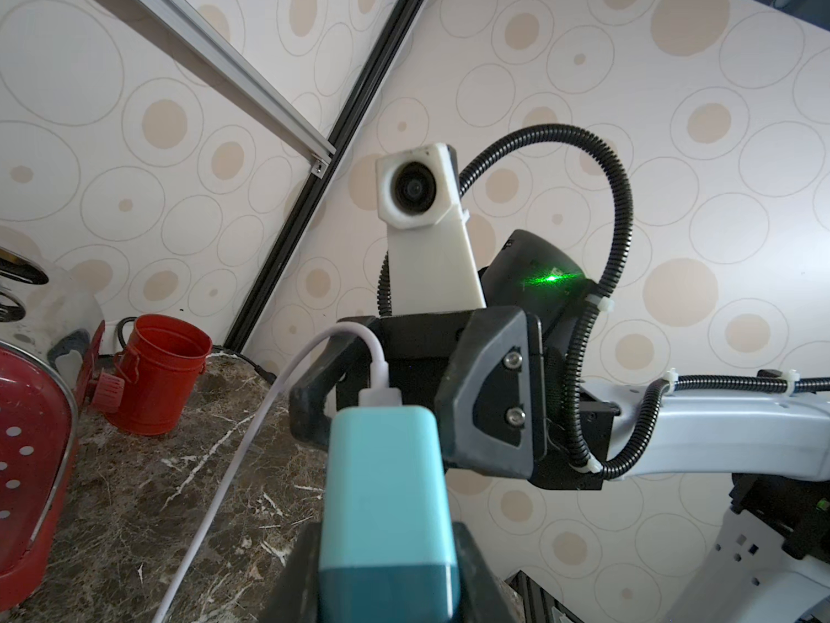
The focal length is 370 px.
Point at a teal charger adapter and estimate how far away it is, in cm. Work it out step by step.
Location: (385, 488)
Endpoints: (320, 527), (451, 524)
Apparent span = sqrt((451 - 320)**2 + (527 - 524)**2) = 131 px
Physical span ~ 2.6 cm
Depth = focal length * physical span / apparent span = 370 * 2.6 / 131 = 7.3 cm
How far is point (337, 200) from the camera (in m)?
0.764
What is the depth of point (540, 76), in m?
0.640
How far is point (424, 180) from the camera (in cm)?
16.7
